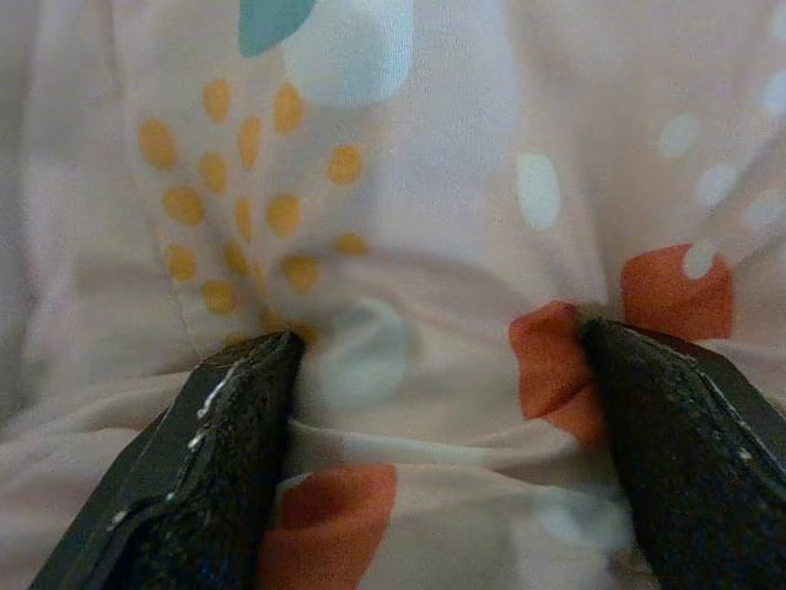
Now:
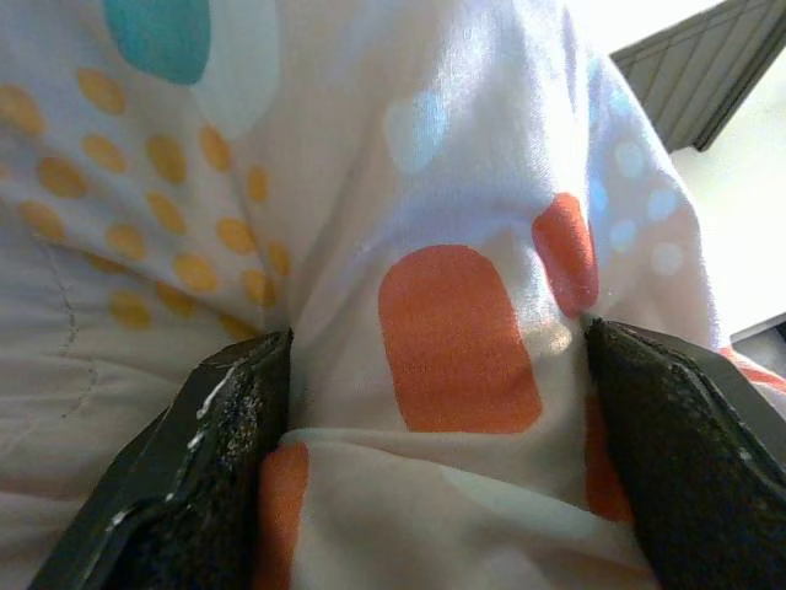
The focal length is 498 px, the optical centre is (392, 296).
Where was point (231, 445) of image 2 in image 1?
on the gripper
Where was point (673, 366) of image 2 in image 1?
on the gripper
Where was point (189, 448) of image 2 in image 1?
on the gripper
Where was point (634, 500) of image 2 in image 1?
on the gripper
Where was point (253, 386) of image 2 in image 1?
on the gripper
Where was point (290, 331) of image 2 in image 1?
moved
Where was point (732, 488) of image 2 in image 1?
on the gripper
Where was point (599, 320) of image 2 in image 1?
on the gripper
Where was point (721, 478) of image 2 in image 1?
on the gripper
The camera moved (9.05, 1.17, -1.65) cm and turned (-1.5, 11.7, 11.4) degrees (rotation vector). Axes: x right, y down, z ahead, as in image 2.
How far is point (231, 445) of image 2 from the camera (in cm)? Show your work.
Match in image 1: it moves with the camera, so can't triangulate
Estimated depth ≈ 7.0 cm
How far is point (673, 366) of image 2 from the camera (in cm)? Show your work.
Match in image 1: it moves with the camera, so can't triangulate
Estimated depth ≈ 7.5 cm
